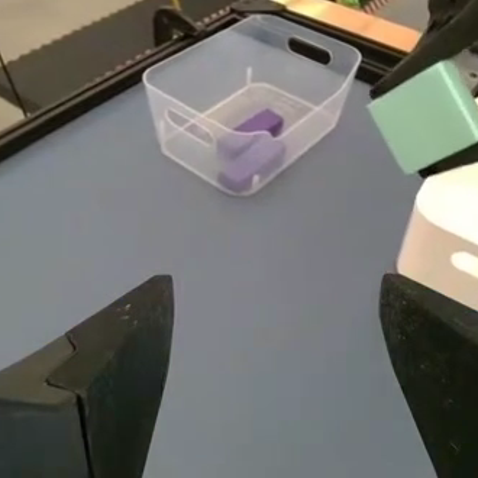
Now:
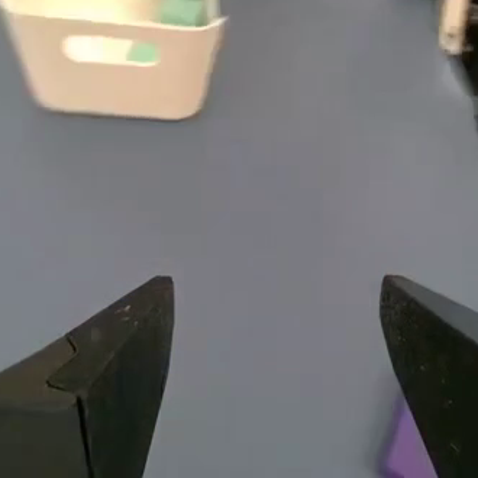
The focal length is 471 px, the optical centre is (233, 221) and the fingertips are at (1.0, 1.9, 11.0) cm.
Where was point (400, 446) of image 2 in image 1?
out of view
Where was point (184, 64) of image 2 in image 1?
out of view
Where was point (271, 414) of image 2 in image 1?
out of view
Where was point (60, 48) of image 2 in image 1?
[449, 256]
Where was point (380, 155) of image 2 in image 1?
out of view
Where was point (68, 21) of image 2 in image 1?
[467, 241]
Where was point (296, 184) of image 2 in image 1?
out of view
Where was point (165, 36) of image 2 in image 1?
out of view
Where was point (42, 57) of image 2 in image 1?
[427, 253]
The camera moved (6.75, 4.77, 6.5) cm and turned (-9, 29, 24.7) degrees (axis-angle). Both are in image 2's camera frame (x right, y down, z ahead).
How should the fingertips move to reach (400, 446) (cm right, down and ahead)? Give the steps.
Same point in image 1: out of view, so can't triangulate
Depth by eye ≈ 22.2 cm
Right of the camera = (x − centre x) × depth ÷ focal length = (400 − 233) × 22.2 ÷ 471 = 7.9 cm
Down from the camera = (y − centre y) × depth ÷ focal length = (446 − 221) × 22.2 ÷ 471 = 10.6 cm
Offset = (right, down, depth) − fingertips = (7.9, 10.6, 22.2) − (1.0, 1.9, 11.0) = (6.9, 8.7, 11.2) cm
Would the fingertips close on that exact spot? no
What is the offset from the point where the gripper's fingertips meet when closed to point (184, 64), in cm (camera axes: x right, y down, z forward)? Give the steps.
Same point in image 1: out of view, so can't triangulate
Depth by eye ≈ 29.7 cm
Right of the camera = (x − centre x) × depth ÷ focal length = (184 − 233) × 29.7 ÷ 471 = -3.1 cm
Down from the camera = (y − centre y) × depth ÷ focal length = (64 − 221) × 29.7 ÷ 471 = -9.9 cm
Offset = (right, down, depth) − fingertips = (-3.1, -9.9, 29.7) − (1.0, 1.9, 11.0) = (-4.1, -11.8, 18.7) cm
Would the fingertips close on that exact spot? no
